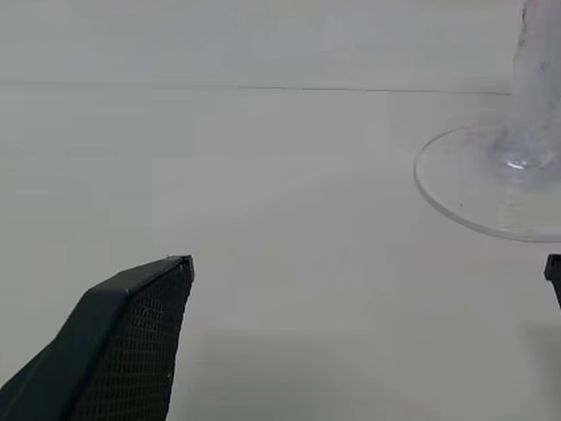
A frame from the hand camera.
From where the picture was taken, pixel (x=327, y=388) is about 0.107m away.
Comparing pixel (x=494, y=223) and pixel (x=173, y=341), the smaller distance from the camera belongs to pixel (x=173, y=341).
From the lens, pixel (x=405, y=382) is about 0.107m away.
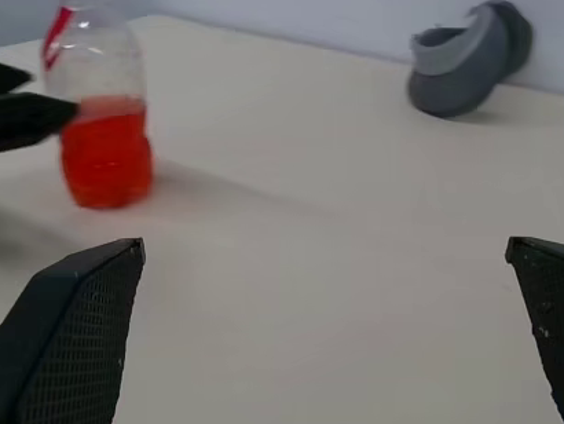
From where the picture was taken, pixel (x=255, y=203) is about 0.365m away.
Comparing pixel (x=538, y=263) and pixel (x=28, y=401), the smaller distance from the camera belongs to pixel (x=28, y=401).
From the lens, pixel (x=563, y=383) is about 0.085m away.
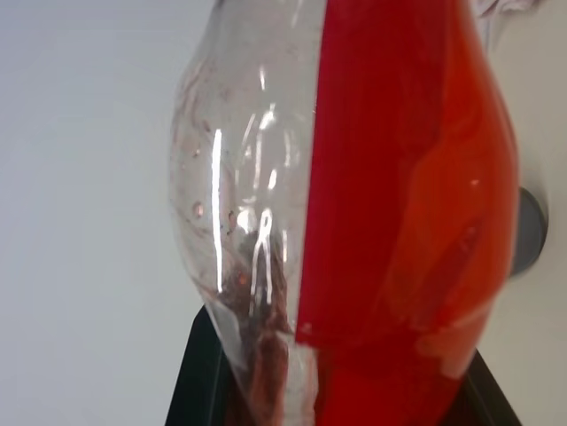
From where the picture was taken, pixel (x=494, y=17) is about 0.424m away.
Comparing pixel (x=202, y=326) and pixel (x=548, y=209), the smaller distance from the camera belongs to pixel (x=202, y=326).
From the lens, pixel (x=543, y=226) is about 0.302m away.
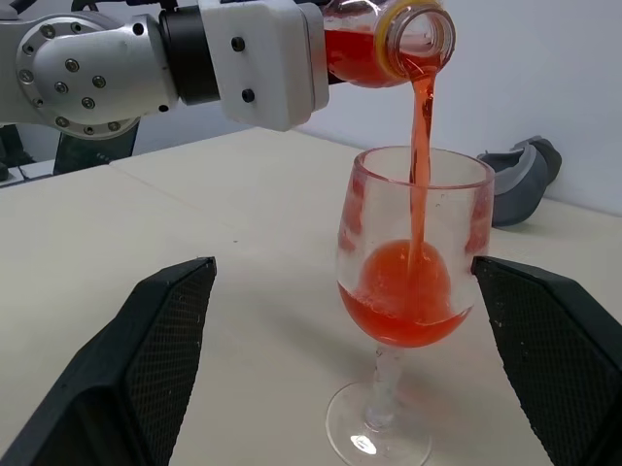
From where the picture was taken, pixel (x=210, y=272) is about 0.097m away.
Comparing pixel (x=190, y=188) and pixel (x=411, y=187), the smaller distance from the camera belongs to pixel (x=411, y=187).
From the lens, pixel (x=133, y=38) is about 0.181m away.
